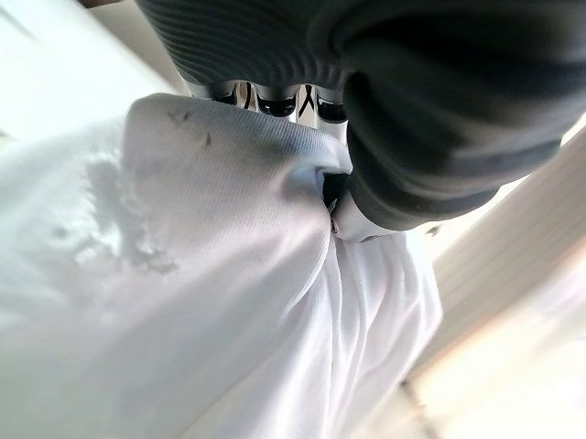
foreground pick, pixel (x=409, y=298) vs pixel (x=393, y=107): Pixel (x=393, y=107)
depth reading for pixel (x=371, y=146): 0.065 meters
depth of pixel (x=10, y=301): 0.112 meters
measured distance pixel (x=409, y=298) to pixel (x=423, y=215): 0.055 meters
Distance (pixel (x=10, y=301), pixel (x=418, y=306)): 0.164 meters
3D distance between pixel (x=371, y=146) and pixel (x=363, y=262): 0.054 meters
